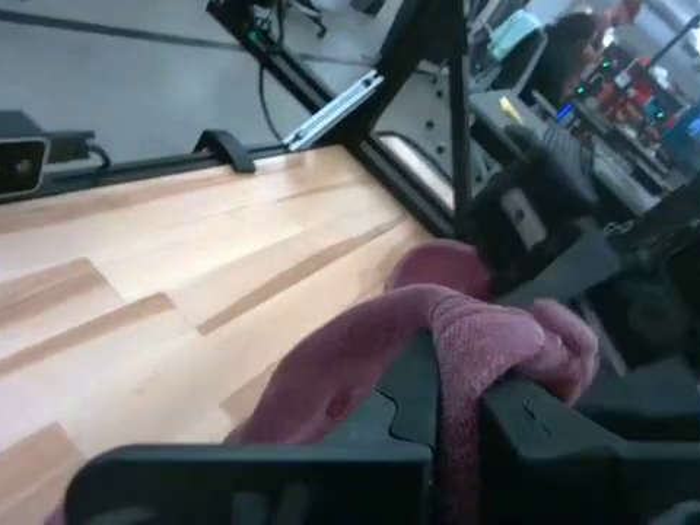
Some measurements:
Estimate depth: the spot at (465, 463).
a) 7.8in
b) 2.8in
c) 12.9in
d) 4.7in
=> b)
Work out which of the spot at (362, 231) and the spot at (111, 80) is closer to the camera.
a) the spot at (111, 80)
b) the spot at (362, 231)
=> b)
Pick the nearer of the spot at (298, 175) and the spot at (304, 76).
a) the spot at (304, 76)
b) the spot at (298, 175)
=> b)
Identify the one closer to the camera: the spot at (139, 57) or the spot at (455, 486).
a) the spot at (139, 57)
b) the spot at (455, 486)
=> b)
